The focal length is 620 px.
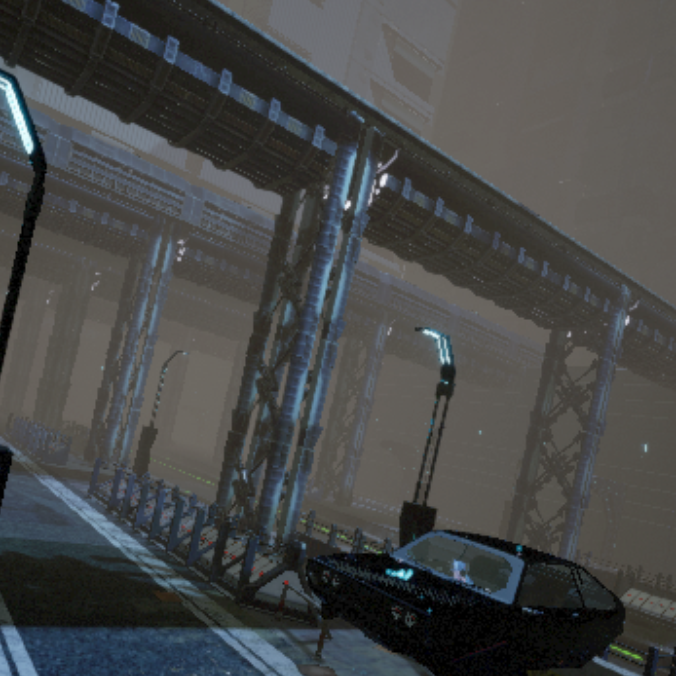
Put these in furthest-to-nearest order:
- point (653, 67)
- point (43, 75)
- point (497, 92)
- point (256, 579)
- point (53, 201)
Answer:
point (497, 92), point (653, 67), point (53, 201), point (43, 75), point (256, 579)

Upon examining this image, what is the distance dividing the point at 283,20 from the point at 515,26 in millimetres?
31697

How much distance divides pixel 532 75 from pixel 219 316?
1929 inches

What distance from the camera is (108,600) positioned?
940 cm

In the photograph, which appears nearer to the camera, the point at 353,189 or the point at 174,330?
the point at 353,189

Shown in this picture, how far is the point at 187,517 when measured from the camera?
15.2 meters

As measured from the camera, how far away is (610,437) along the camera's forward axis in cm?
3768

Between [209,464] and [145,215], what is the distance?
2396cm

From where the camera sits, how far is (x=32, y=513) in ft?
49.1

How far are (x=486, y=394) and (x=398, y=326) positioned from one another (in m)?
11.9

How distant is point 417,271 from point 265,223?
46465 mm

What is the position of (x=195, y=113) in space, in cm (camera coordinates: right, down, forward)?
(-339, -515, 1606)

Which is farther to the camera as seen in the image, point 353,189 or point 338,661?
point 353,189

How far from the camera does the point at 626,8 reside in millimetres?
67196

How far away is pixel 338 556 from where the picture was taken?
7674 mm

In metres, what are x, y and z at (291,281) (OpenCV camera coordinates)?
(-1.30, -1.41, 18.06)

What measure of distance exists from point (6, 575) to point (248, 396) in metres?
9.64

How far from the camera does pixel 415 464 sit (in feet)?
164

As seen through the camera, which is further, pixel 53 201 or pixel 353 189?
pixel 53 201

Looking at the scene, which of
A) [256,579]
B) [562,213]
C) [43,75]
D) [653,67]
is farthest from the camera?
[562,213]

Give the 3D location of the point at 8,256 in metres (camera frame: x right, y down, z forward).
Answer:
(-20.46, -4.68, 40.22)

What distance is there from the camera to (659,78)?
58313 mm

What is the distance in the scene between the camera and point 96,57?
1452cm
